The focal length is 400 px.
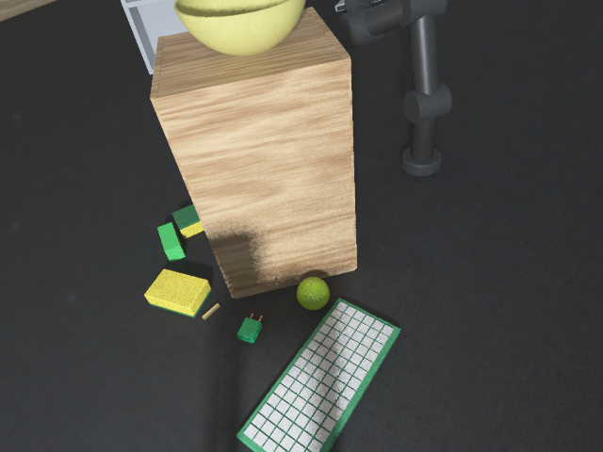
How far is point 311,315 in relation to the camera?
778 mm

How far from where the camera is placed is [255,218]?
0.689 m

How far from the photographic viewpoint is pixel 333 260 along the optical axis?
806 millimetres

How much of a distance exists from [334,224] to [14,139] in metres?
1.304

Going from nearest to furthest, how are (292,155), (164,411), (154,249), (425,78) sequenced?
(292,155) → (164,411) → (425,78) → (154,249)

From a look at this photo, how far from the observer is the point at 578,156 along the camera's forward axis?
39.84 inches

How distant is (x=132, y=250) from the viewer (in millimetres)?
961

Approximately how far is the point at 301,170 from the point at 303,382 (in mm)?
348

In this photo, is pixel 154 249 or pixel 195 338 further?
pixel 154 249

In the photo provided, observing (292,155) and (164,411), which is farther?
(164,411)

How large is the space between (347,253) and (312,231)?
4.16 inches

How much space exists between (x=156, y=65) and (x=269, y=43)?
0.173m

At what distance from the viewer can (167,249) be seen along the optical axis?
2.940 ft

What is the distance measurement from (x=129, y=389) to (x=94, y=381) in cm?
7.3

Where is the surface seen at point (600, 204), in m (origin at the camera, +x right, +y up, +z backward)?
(0.660, 0.047, -0.892)

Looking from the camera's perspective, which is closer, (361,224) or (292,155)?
(292,155)

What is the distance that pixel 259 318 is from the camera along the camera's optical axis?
0.773 meters

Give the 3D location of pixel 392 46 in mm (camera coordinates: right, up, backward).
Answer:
(361, 712, -1603)

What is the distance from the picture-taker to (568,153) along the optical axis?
3.368 feet

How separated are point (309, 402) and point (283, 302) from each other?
211 mm

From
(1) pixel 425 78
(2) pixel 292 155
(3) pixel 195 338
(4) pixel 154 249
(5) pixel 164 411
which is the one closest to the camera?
(2) pixel 292 155

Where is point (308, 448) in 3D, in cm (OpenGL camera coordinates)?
(1.0, -33.0, -59.9)

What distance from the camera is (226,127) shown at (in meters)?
0.562
